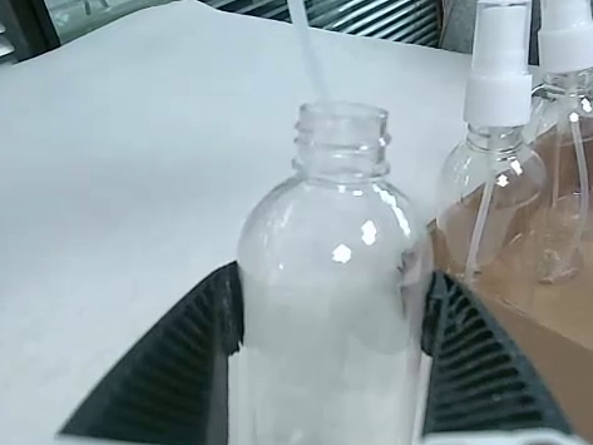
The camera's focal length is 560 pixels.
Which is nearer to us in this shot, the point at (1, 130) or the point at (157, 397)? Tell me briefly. Closer: the point at (157, 397)
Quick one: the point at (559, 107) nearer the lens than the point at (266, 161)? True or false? true
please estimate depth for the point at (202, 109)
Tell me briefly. Around 50.2 cm.
